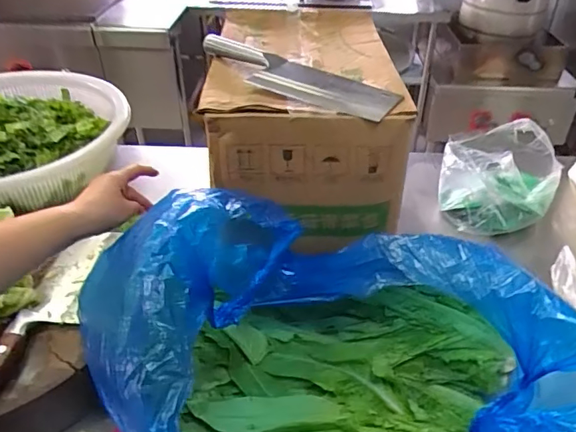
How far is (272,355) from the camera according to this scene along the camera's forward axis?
0.642 metres

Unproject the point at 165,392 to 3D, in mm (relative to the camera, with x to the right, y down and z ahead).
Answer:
(-88, 127, 364)

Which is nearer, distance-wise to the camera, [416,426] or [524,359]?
[524,359]

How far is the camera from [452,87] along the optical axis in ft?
7.862

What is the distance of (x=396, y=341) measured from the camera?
2.038 ft

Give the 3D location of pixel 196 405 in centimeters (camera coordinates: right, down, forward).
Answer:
(-10.6, 22.1, 59.1)

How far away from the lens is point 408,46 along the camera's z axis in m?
2.650

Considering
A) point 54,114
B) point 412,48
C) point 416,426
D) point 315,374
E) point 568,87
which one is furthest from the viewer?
point 412,48

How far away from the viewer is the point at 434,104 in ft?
8.040

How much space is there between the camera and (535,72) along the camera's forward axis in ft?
7.619

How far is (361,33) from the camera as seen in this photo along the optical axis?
0.874m

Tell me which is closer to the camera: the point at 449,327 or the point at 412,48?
the point at 449,327

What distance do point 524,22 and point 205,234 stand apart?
234.6cm

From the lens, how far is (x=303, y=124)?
0.623 m

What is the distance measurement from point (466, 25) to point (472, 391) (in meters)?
2.294

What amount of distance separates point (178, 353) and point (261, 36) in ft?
2.239

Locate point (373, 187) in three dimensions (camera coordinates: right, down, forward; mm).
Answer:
(114, -38, 659)

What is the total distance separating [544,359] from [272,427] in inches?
11.37

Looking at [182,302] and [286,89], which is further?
[286,89]

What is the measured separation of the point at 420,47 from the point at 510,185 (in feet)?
6.080

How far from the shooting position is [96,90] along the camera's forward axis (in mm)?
1135

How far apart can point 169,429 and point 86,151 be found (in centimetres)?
70.1

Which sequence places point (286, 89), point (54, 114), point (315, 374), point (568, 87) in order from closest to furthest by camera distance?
point (315, 374) → point (286, 89) → point (54, 114) → point (568, 87)
